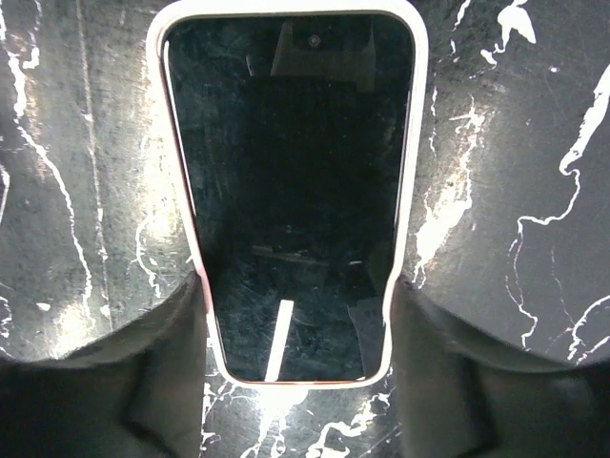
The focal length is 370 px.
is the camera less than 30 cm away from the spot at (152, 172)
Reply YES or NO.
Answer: YES
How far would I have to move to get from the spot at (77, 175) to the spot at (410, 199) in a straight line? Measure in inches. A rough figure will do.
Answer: 5 in
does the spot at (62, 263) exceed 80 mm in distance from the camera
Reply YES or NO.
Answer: YES
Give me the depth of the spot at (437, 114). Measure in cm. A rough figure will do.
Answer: 12 cm
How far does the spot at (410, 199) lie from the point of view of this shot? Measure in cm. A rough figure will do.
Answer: 13 cm
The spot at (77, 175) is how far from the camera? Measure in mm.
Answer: 131 mm
